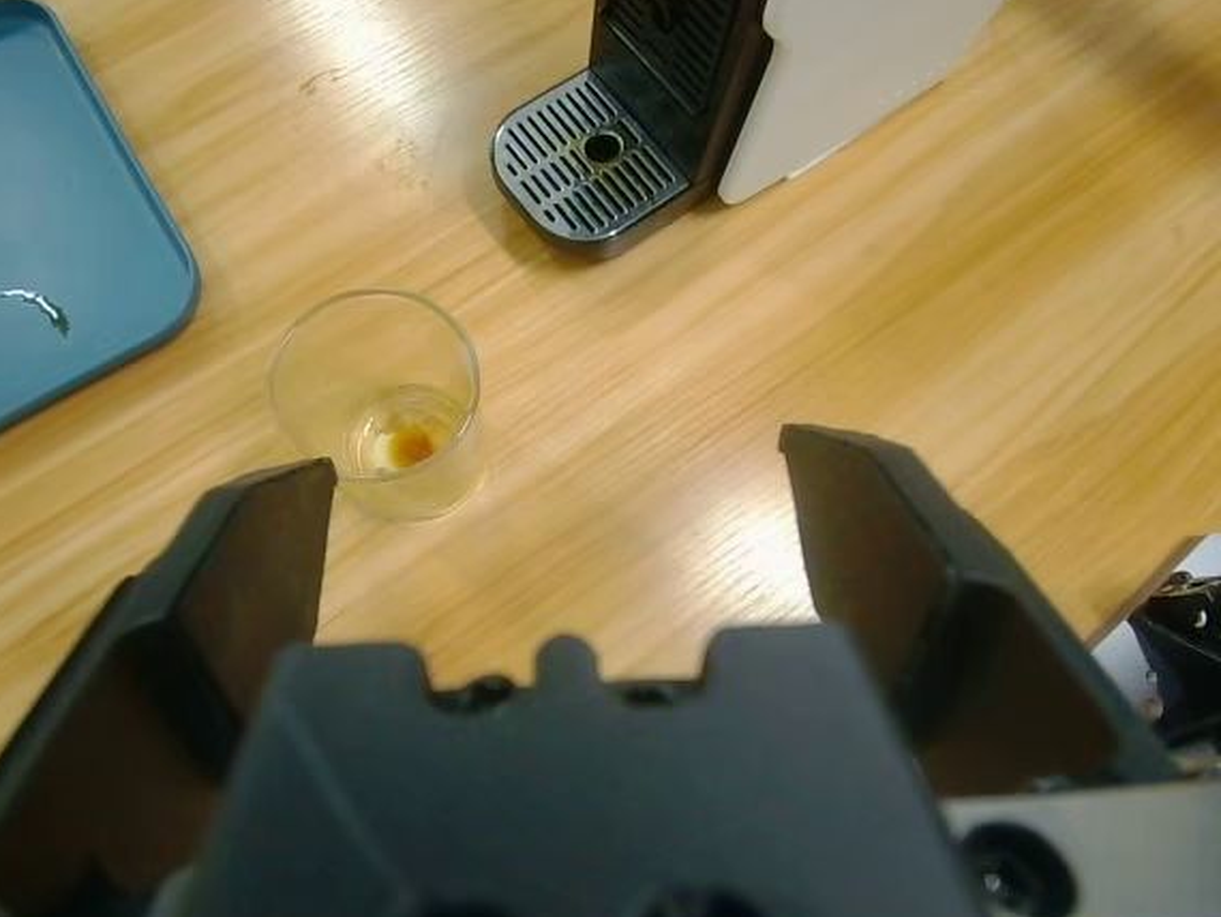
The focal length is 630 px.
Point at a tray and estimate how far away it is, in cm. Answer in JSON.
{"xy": [24, 262], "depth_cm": 30.7}
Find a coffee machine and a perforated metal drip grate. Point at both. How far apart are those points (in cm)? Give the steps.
Coffee machine: pixel (737, 65), depth ≈ 24.3 cm
Perforated metal drip grate: pixel (575, 157), depth ≈ 30.9 cm
Offset across the image ≈ 6.0 cm
Depth offset = 30.9 − 24.3 = 6.6 cm
Straight-line distance = √(offset across the image² + depth offset²) = √(6.0² + 6.6²) = 8.9 cm
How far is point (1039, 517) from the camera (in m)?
0.307
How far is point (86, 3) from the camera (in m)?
0.345
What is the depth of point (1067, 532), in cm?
30.6
